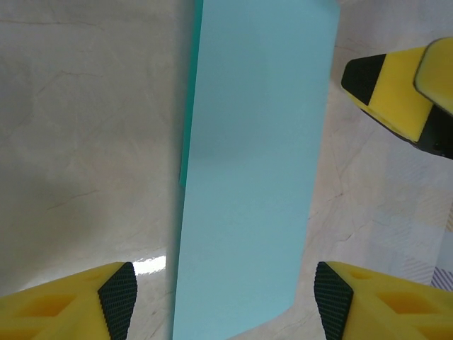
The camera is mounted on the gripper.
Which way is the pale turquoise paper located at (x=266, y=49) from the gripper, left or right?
Right.
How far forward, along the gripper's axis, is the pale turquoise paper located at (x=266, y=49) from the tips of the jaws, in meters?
0.089 m.
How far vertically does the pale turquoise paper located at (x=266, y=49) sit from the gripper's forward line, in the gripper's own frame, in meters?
0.066 m up.
